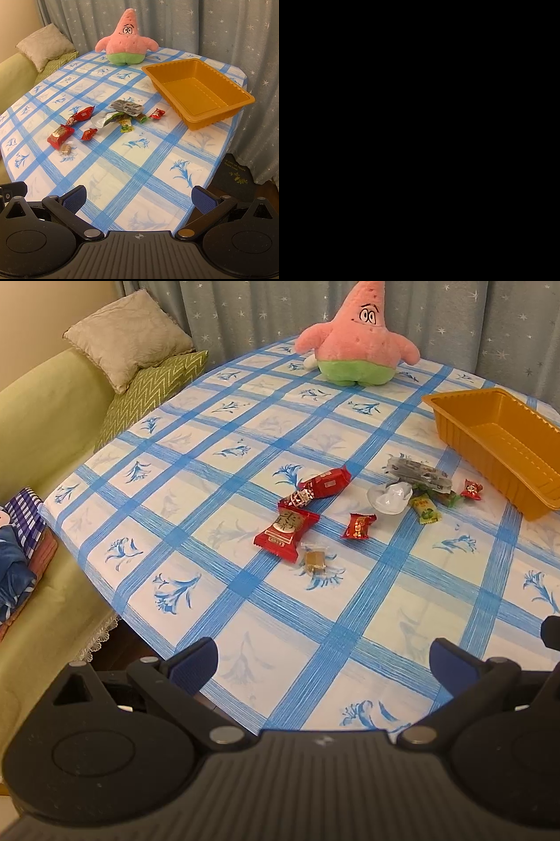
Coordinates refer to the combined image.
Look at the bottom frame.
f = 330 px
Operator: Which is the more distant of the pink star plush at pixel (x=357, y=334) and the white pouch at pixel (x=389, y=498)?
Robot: The pink star plush.
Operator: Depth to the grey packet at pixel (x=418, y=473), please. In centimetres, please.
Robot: About 38.1 cm.
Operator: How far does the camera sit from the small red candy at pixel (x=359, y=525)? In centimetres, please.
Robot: About 35.9 cm.
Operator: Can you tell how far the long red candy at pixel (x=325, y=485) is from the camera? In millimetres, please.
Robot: About 397 mm.
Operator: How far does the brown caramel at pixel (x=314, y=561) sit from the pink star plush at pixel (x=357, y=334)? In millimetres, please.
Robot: About 446 mm.
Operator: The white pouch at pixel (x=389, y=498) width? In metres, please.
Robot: About 0.050 m.
